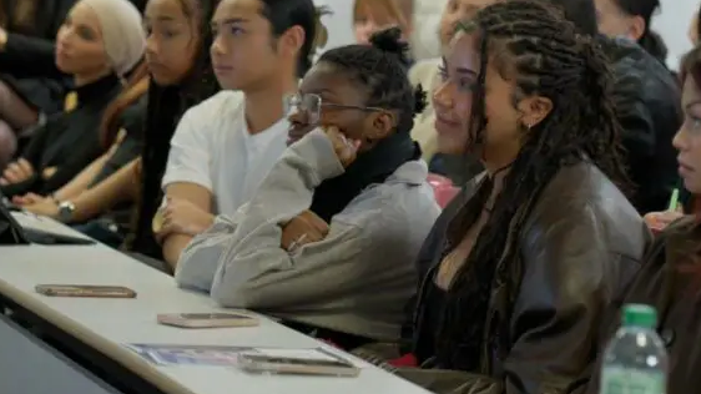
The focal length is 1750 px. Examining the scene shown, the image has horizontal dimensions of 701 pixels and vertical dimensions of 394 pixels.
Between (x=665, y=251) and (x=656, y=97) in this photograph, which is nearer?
(x=665, y=251)

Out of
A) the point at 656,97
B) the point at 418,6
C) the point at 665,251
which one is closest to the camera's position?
the point at 665,251

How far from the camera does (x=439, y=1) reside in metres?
7.08

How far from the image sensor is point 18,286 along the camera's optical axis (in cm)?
321

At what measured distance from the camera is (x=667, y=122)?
4033mm

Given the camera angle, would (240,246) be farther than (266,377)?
Yes

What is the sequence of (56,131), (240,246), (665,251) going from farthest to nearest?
1. (56,131)
2. (240,246)
3. (665,251)

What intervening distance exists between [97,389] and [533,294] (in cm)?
69

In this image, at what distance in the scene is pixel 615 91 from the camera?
3995 mm

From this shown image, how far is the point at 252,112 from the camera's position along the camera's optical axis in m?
3.89

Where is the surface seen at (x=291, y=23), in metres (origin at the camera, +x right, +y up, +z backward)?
(-0.13, 0.39, -3.89)

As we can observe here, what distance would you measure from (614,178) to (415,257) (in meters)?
0.47

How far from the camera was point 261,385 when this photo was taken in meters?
2.34

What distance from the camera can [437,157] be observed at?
4.96 m

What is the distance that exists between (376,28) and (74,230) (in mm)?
2125

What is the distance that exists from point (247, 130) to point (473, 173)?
2.31ft

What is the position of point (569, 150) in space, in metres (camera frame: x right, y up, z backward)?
(0.34, 0.07, -2.74)

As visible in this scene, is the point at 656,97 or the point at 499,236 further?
the point at 656,97

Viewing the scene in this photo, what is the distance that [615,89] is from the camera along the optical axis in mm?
3995

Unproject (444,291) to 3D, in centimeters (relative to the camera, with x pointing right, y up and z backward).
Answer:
(15, -15, -283)

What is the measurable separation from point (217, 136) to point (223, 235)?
70cm

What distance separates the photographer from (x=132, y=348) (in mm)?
2578

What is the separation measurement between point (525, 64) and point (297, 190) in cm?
58
